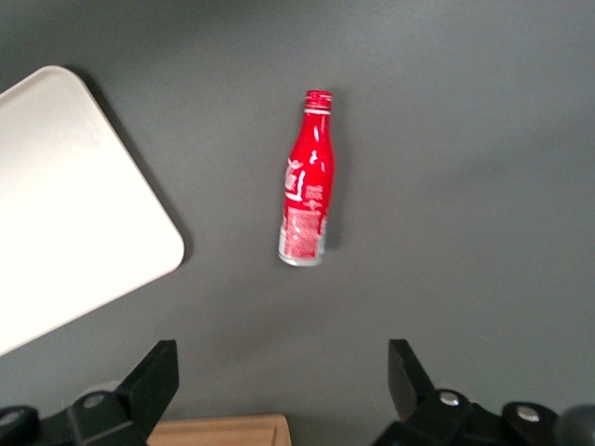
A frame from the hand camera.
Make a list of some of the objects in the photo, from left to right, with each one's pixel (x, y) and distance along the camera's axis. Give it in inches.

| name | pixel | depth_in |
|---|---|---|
| white tray | [82, 229] | 17.7 |
| red bottle | [310, 170] | 14.7 |

